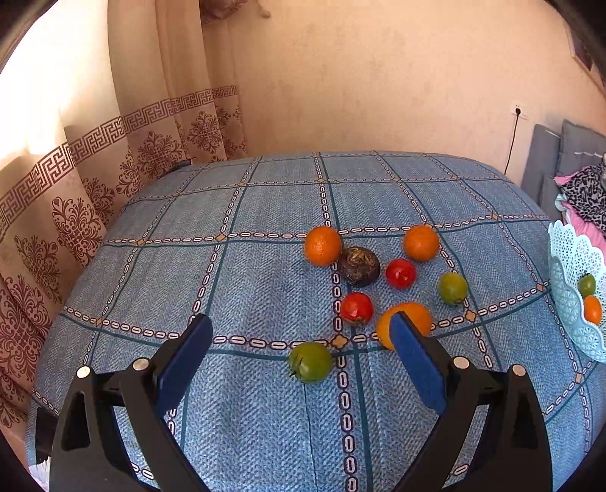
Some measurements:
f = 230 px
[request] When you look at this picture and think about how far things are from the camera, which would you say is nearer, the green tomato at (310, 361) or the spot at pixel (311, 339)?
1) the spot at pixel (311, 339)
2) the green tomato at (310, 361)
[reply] 2) the green tomato at (310, 361)
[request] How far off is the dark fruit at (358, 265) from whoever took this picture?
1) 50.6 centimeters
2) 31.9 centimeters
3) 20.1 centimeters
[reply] 3) 20.1 centimeters
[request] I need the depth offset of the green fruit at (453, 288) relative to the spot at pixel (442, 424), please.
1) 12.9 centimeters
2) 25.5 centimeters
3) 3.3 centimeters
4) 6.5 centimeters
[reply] 1) 12.9 centimeters
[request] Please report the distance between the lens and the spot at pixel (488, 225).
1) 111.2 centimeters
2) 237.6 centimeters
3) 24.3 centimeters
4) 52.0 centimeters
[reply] 3) 24.3 centimeters
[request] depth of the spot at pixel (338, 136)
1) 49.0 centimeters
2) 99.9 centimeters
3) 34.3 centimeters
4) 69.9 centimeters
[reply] 2) 99.9 centimeters
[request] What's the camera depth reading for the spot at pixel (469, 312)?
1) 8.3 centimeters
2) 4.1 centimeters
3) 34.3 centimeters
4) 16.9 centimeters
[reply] 4) 16.9 centimeters
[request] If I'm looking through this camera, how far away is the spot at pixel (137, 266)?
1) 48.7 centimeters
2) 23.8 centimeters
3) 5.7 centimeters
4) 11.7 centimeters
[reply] 2) 23.8 centimeters
